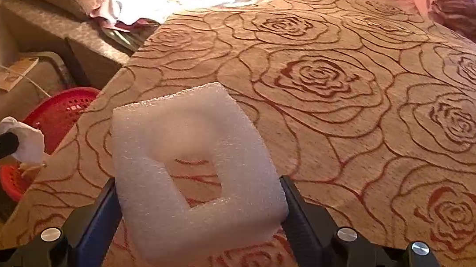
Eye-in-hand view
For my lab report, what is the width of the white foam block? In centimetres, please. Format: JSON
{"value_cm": 6.3}

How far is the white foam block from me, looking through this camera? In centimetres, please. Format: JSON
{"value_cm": 12.3}

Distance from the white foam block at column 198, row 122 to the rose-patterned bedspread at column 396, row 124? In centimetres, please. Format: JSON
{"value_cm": 16.8}

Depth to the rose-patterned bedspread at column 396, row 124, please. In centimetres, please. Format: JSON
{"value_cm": 17.8}

